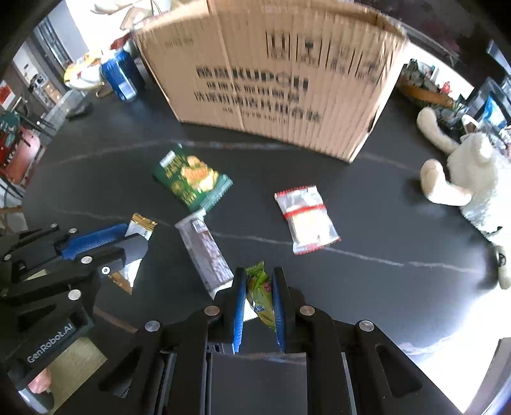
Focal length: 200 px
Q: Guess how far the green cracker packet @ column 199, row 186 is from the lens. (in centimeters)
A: 19.1 cm
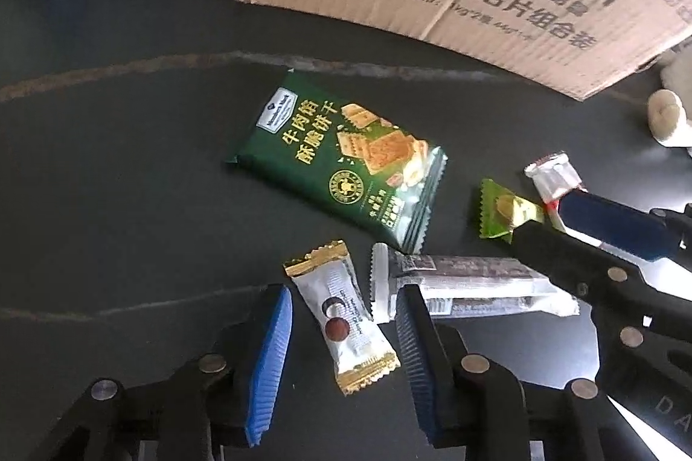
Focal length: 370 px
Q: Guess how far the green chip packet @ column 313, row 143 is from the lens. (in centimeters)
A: 15.0 cm
